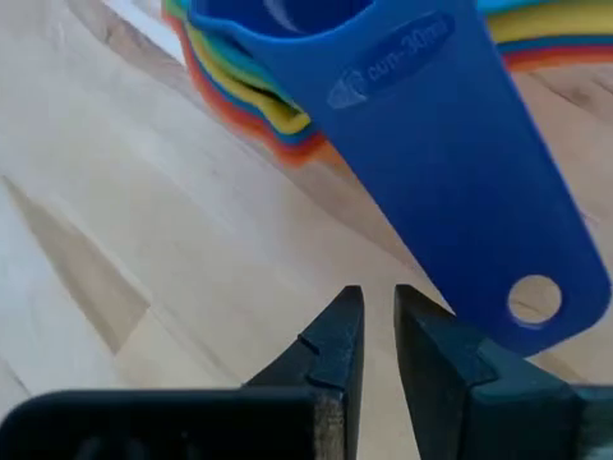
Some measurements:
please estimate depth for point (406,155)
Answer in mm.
About 80 millimeters
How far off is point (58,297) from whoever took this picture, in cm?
About 21.5 centimeters
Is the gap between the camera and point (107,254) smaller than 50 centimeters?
Yes
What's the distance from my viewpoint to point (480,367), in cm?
About 6.2 centimeters
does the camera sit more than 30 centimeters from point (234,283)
No
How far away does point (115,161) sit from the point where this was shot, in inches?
About 8.1 inches
